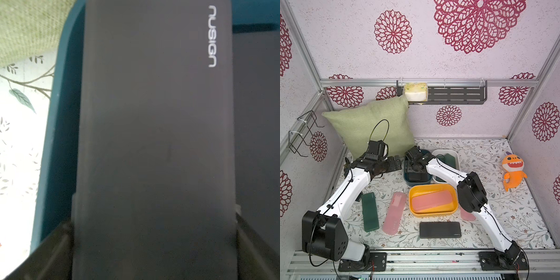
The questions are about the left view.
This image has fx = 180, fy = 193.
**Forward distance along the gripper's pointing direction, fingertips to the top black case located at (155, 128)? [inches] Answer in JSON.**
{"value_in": 0.3}

